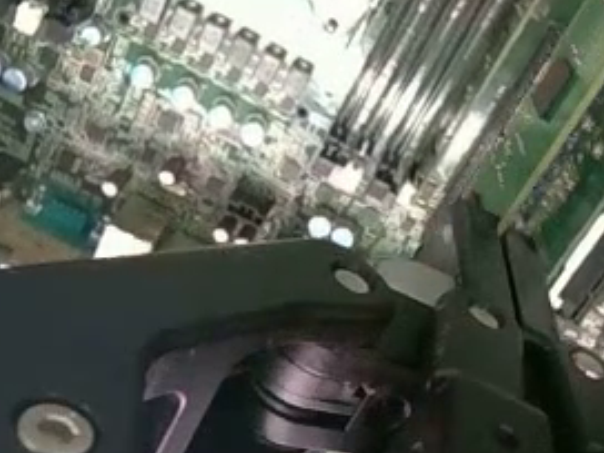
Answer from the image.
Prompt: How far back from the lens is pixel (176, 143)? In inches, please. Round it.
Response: 13

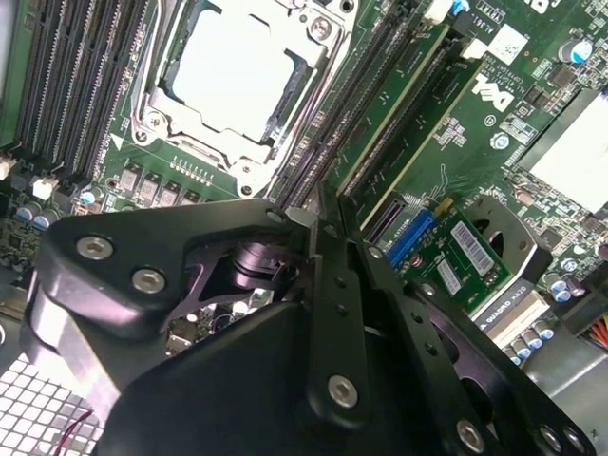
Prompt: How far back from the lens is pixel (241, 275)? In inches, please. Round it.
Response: 5

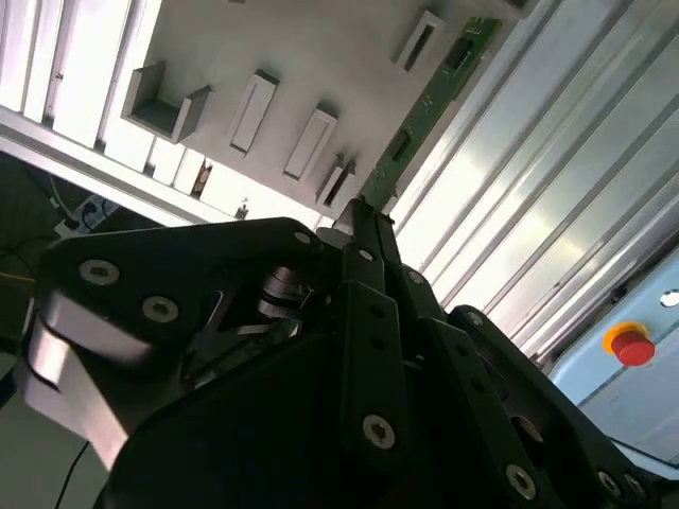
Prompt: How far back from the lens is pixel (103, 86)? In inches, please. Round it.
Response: 12

